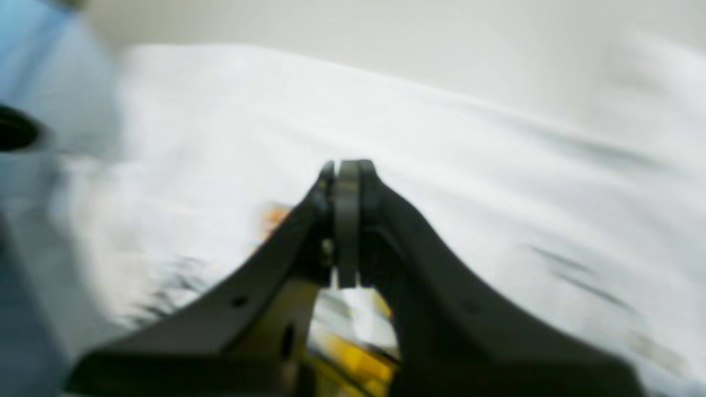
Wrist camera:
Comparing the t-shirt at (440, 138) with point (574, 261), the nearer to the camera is point (574, 261).
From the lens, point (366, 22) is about 0.245 meters away.
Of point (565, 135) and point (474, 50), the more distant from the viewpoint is point (474, 50).
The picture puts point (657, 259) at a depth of 0.155 meters.
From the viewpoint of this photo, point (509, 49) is 0.201 meters away.
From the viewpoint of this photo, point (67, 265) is 0.349 meters away.
